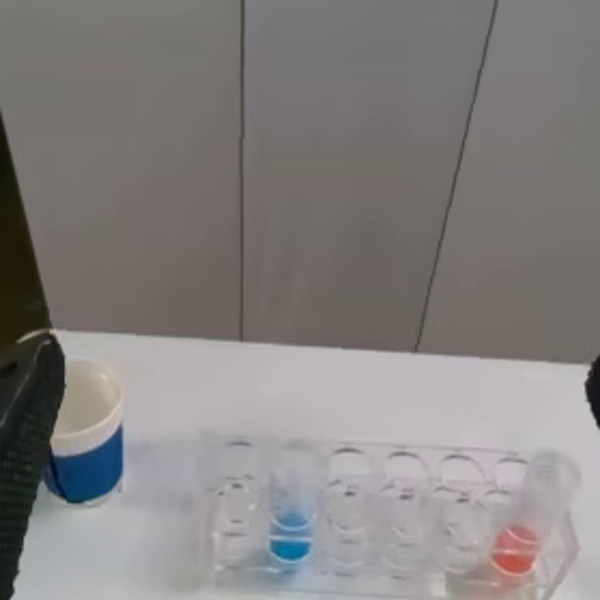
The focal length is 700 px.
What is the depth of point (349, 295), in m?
1.465
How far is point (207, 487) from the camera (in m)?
0.450
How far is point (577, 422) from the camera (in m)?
0.581
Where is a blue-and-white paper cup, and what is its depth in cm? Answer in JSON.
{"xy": [84, 469], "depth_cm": 47.5}
